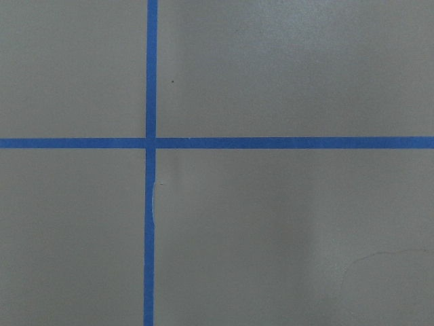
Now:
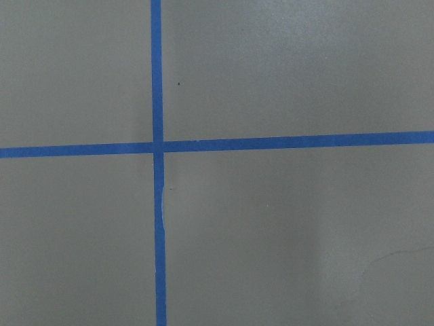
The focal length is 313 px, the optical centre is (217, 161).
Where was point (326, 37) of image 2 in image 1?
[318, 40]
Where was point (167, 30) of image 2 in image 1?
[163, 28]
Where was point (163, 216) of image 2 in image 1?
[153, 211]
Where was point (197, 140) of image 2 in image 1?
[189, 138]
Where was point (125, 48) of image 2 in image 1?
[121, 44]
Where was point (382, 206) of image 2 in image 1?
[366, 208]
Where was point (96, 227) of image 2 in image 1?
[88, 219]
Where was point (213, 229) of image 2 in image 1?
[201, 225]
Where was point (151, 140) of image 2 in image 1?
[144, 136]
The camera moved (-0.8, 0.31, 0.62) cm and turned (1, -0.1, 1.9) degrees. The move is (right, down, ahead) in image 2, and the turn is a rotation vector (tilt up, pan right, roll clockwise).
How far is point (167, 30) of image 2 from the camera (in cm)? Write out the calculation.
In image 1: (163, 28)
Lens distortion: small
Corrected for the turn = (163, 28) rotated by (-1, 0.1, -1.9) degrees = (160, 36)
Parallax in x = 160 - 167 = -7 px, too small to triangulate
Depth: about 29.1 cm
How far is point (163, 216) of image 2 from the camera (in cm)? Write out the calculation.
In image 1: (153, 211)
Lens distortion: small
Corrected for the turn = (153, 211) rotated by (-1, 0.1, -1.9) degrees = (155, 219)
Parallax in x = 155 - 163 = -8 px, too small to triangulate
Depth: about 29.1 cm
